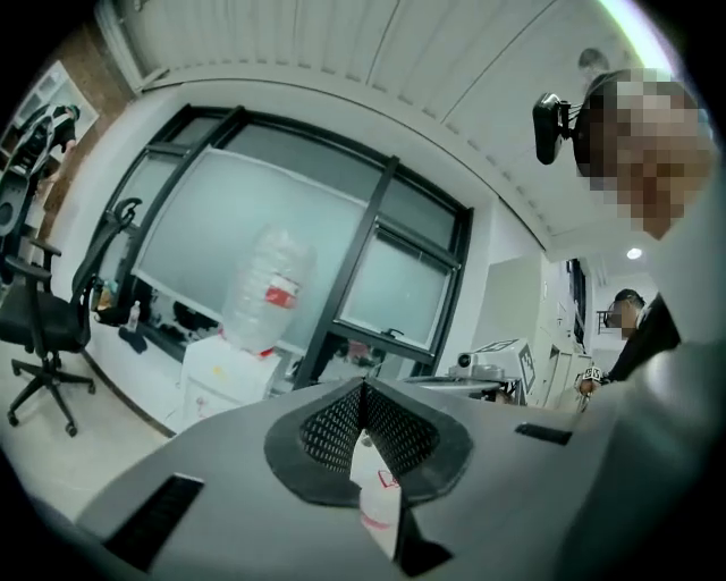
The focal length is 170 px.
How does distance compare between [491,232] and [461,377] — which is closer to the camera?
[461,377]

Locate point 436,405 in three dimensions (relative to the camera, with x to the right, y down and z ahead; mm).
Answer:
(32, 50, 64)

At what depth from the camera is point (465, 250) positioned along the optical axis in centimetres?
142.7

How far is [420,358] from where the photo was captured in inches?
48.77

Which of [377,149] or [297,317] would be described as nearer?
[297,317]

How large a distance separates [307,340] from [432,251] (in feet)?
3.832

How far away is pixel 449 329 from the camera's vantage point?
4.273ft

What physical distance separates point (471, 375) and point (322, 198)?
139.2cm

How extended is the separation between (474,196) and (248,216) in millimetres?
2007

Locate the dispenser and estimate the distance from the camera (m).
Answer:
(221,373), 0.418 m

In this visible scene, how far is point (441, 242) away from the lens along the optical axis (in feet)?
5.041

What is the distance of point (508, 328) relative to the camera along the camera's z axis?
0.827 meters

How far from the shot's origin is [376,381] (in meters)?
0.100

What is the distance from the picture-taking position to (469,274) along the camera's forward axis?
132.8 centimetres

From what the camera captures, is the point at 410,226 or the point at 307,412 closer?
the point at 307,412

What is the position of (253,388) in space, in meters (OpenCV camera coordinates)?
(-0.345, 0.305, 0.444)

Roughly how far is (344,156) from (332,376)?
6.120 feet

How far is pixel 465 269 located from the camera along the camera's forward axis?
4.553 feet
